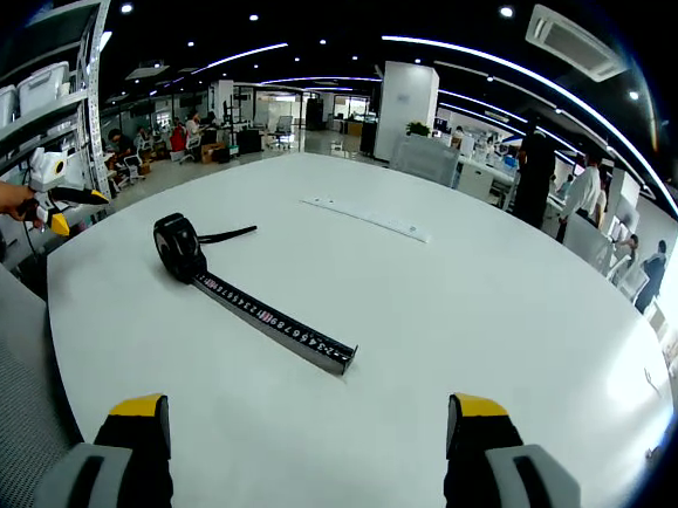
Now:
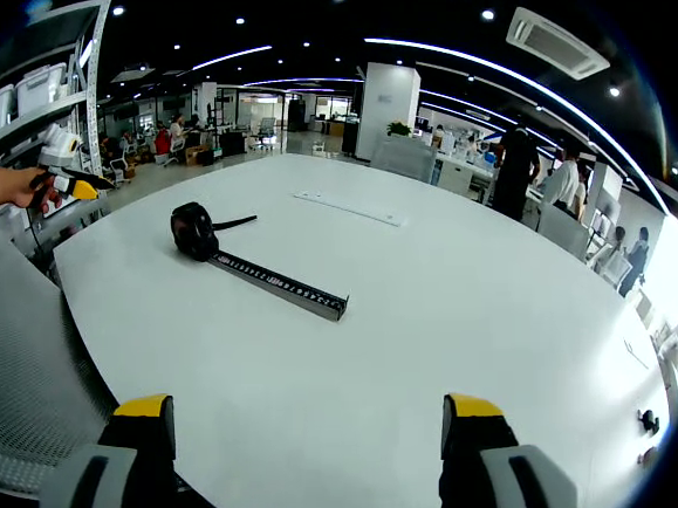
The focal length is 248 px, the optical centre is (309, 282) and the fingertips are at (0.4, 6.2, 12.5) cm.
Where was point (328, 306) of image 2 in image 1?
[331, 357]
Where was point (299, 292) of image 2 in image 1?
[295, 334]
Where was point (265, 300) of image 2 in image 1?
[254, 340]
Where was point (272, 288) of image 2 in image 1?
[263, 326]
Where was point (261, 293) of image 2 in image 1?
[250, 331]
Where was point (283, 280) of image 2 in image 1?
[278, 317]
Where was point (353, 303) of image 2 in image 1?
[359, 356]
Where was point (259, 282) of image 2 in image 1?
[248, 317]
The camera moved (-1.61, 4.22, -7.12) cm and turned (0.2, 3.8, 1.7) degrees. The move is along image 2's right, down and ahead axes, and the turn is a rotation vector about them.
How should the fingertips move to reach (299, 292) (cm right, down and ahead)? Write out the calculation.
In image 1: (295, 334)
Lens distortion: small
Corrected for the turn = (295, 334) rotated by (-0.2, -3.8, -1.7) degrees = (280, 336)
Disparity in y = 336 - 292 = 44 px
Pixels from centre = 336 - 282 = 54 px
Depth = (focal length * move down - pixels from centre * move ahead) / disparity = (248 * 4.22 - 54 * (-7.12)) / 44 = (1046.56 - (-384.48)) / 44 = 1431.04 / 44 = 32.5 cm
Right of the camera = (x - centre x) * depth / focal length = (299 - 309) * 32.5 / 248 = -1.3 cm
Down from the camera = (y - centre y) * depth / focal length = (292 - 282) * 32.5 / 248 = 1.3 cm
Offset = (right, down, depth) - fingertips = (-1.3, 1.3, 32.5) - (0.4, 6.2, 12.5) = (-1.7, -4.9, 20.0) cm
Between the fingers? no
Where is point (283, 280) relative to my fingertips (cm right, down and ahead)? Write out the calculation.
In image 1: (278, 317)
Lens distortion: small
Corrected for the turn = (278, 317) rotated by (-0.2, -3.8, -1.7) degrees = (262, 319)
Disparity in y = 319 - 280 = 39 px
Pixels from centre = 319 - 282 = 37 px
Depth = (focal length * move down - pixels from centre * move ahead) / disparity = (248 * 4.22 - 37 * (-7.12)) / 39 = (1046.56 - (-263.44)) / 39 = 1310 / 39 = 33.6 cm
Right of the camera = (x - centre x) * depth / focal length = (283 - 309) * 33.6 / 248 = -3.5 cm
Down from the camera = (y - centre y) * depth / focal length = (280 - 282) * 33.6 / 248 = -0.3 cm
Offset = (right, down, depth) - fingertips = (-3.5, -0.3, 33.6) - (0.4, 6.2, 12.5) = (-3.9, -6.5, 21.1) cm
Between the fingers? no
